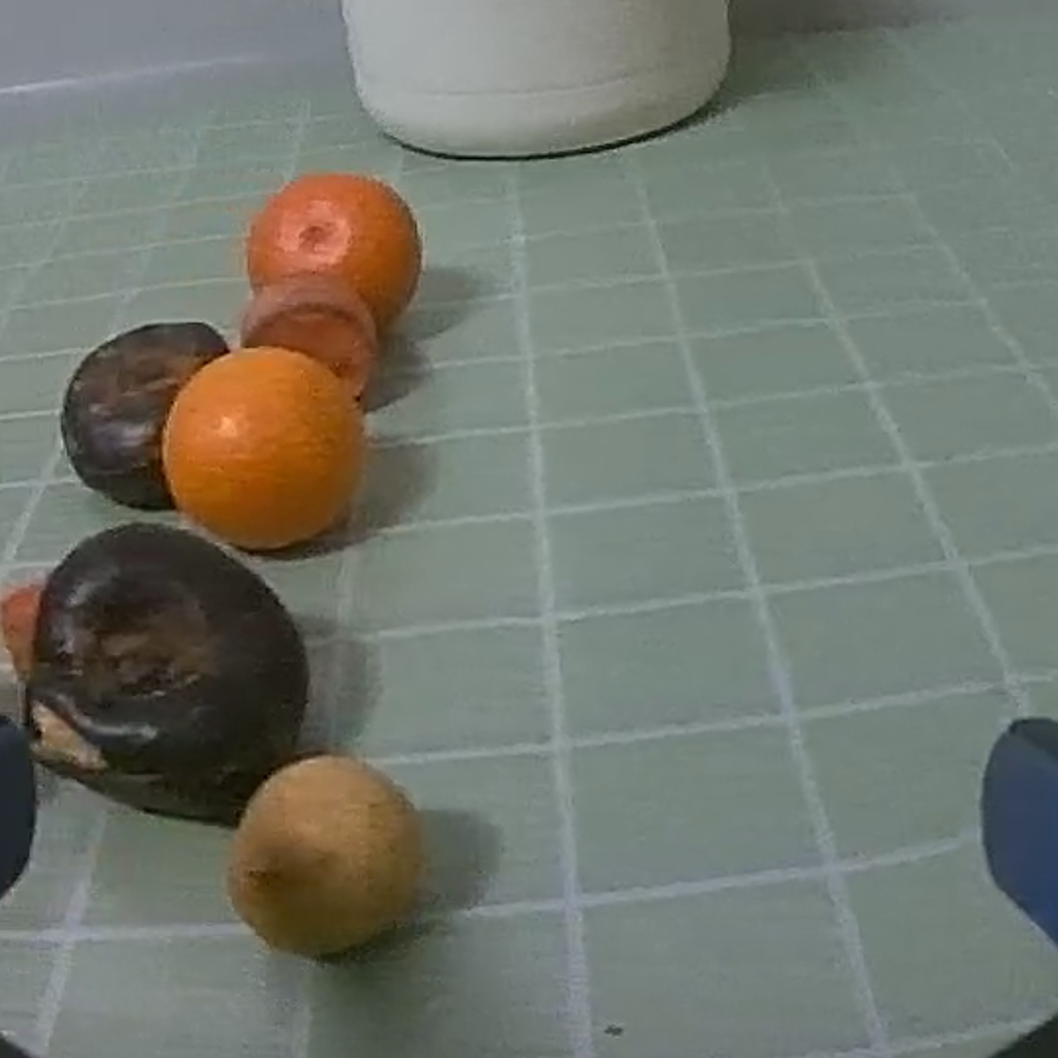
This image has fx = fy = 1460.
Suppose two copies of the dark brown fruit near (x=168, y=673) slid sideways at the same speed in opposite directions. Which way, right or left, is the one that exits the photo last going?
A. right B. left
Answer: A. right
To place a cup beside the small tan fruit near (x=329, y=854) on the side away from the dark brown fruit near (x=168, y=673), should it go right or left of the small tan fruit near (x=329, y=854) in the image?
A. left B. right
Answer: B. right
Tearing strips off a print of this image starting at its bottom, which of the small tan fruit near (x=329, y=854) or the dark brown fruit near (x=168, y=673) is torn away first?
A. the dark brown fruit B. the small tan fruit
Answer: B. the small tan fruit
